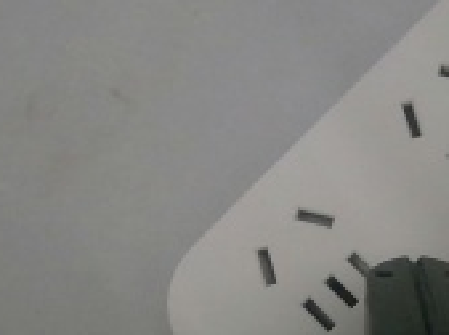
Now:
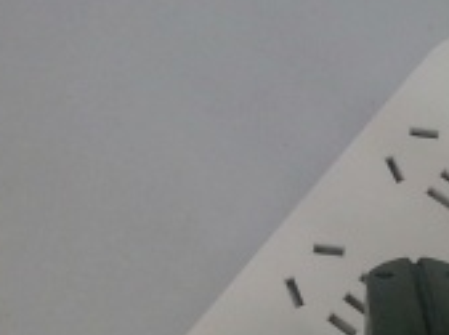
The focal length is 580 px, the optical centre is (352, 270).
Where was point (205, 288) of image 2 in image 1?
[410, 6]
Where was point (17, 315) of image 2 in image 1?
[206, 14]
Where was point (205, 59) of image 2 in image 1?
out of view
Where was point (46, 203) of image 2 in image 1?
out of view
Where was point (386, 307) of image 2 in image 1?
on the gripper
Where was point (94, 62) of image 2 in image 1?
out of view
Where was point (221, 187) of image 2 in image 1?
out of view
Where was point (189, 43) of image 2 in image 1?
out of view
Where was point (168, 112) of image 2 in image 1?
out of view
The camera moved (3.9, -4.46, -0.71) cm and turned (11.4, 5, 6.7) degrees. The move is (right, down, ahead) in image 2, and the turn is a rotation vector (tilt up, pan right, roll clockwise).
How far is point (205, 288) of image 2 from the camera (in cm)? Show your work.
Same point in image 1: (410, 6)
Lens distortion: small
Without the rotation = (410, 6) rotated by (-11.4, -5, -6.7) degrees = (334, 134)
Parallax in y = 134 - 288 = -154 px
Pixels from centre = 134 - 270 = -136 px
Depth = (focal length × move down - pixels from centre × move ahead) / parallax = (580 × (-4.46) - (-136) × (-0.71)) / (-154) = (-2586.8 - 96.56) / (-154) = -2683.36 / (-154) = 17.4 cm
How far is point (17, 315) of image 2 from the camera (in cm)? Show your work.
Same point in image 1: (206, 14)
Lens distortion: small
Without the rotation = (206, 14) rotated by (-11.4, -5, -6.7) degrees = (140, 158)
Parallax in y = 158 - 315 = -157 px
Pixels from centre = 158 - 270 = -112 px
Depth = (focal length × move down - pixels from centre × move ahead) / parallax = (580 × (-4.46) - (-112) × (-0.71)) / (-157) = (-2586.8 - 79.52) / (-157) = -2666.32 / (-157) = 17.0 cm
